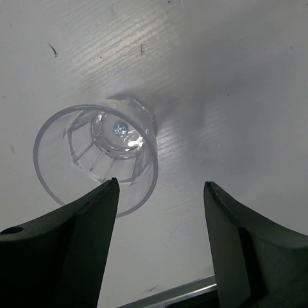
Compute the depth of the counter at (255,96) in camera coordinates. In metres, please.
Looks like 0.231m.
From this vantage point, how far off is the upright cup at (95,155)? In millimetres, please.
I'd estimate 269mm.
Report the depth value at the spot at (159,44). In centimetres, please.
Close to 22.2cm.
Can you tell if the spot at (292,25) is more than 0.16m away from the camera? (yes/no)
yes
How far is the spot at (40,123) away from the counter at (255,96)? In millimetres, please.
Close to 215mm.
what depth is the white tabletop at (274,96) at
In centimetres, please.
Roughly 23.0cm.
